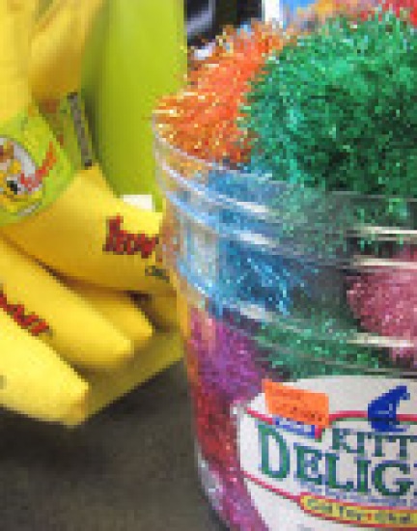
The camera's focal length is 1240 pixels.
How long is the orange tinsel pom-pom near (218, 97), measured along its longest visible side? Roughly is fine.

4 centimeters

Estimate the real-world distance between the purple glitter pom-pom near (226, 357) and the orange price sticker near (296, 404). Roughly is fine.

3 centimeters

Please tell me how long the orange price sticker near (296, 404) is. Roughly is fine.

2 centimeters

